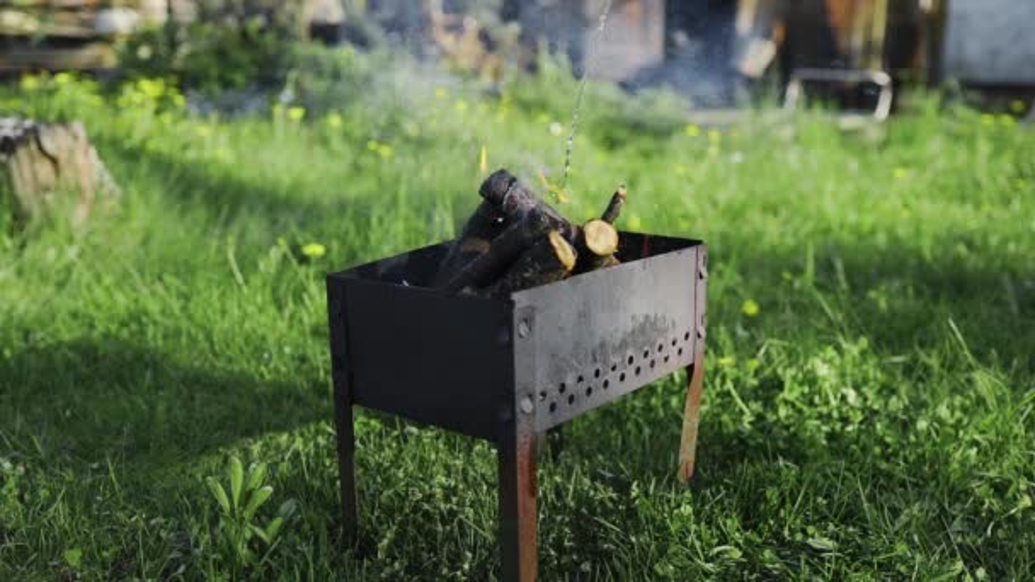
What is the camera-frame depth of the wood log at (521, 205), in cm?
230.1
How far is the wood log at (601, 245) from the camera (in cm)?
214.8
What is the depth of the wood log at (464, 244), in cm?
238.1
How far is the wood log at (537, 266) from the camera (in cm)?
210.9
